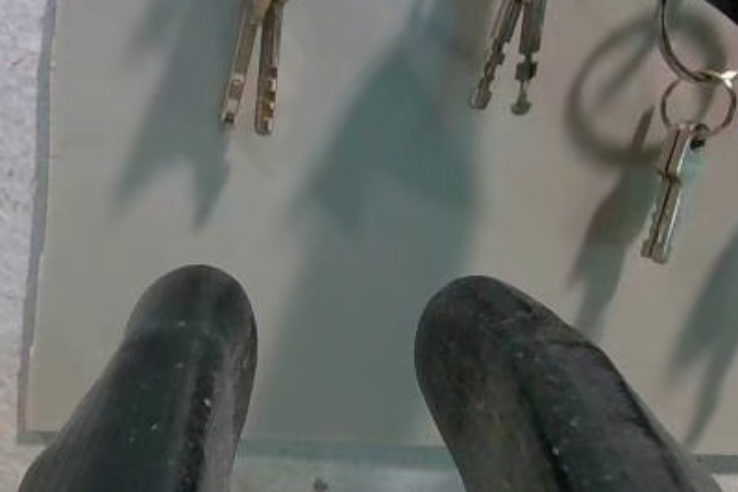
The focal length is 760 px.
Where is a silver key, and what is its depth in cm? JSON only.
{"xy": [681, 154], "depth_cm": 21.5}
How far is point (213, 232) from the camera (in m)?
0.201
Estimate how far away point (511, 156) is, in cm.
20.9
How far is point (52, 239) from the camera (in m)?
0.196
